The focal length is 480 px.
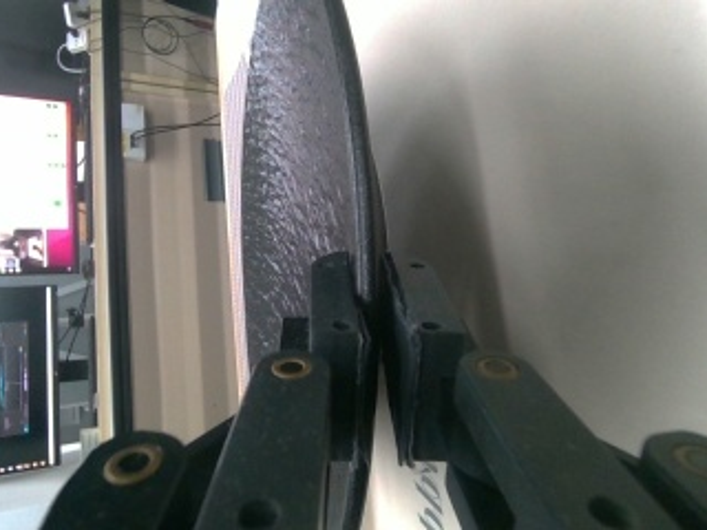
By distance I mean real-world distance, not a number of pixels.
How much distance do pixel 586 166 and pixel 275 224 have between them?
11.4 centimetres

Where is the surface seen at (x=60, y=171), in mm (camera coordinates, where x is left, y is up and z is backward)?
(1017, 326, -1586)

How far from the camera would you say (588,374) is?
14.0 centimetres

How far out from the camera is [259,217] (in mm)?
210

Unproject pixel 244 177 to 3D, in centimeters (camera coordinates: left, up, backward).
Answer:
(5.1, 4.1, -22.0)

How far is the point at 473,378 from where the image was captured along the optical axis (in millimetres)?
71

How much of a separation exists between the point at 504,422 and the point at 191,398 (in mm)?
1471

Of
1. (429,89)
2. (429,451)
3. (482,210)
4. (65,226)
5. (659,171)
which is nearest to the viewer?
(429,451)

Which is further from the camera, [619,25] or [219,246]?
[219,246]

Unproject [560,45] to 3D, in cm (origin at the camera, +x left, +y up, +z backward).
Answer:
(-6.0, 6.5, -14.5)

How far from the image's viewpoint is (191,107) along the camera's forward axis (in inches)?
60.22

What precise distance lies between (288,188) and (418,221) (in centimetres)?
5.8

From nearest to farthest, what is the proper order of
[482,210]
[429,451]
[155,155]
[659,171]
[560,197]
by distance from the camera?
[429,451] → [659,171] → [560,197] → [482,210] → [155,155]

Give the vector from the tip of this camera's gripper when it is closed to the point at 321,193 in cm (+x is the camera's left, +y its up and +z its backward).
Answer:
(1.2, 3.1, -4.4)

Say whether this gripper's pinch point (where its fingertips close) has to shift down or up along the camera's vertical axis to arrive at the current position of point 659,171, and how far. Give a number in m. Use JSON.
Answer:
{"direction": "up", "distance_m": 0.030}

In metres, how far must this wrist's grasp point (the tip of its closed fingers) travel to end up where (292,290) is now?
0.073

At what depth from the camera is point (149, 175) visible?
56.42 inches

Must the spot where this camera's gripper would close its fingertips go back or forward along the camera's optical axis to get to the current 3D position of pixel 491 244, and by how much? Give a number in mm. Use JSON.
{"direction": "forward", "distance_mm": 56}

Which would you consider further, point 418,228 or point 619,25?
point 418,228

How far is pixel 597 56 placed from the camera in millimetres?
135

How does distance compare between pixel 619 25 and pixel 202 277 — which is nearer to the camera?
pixel 619 25

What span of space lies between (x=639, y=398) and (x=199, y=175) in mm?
1541

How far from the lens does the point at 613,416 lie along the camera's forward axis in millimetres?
134

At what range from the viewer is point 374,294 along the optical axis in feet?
0.314

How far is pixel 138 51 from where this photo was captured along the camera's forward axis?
1.473 m

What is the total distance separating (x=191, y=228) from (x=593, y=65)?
4.813 feet

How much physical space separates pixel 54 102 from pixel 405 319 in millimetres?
1943
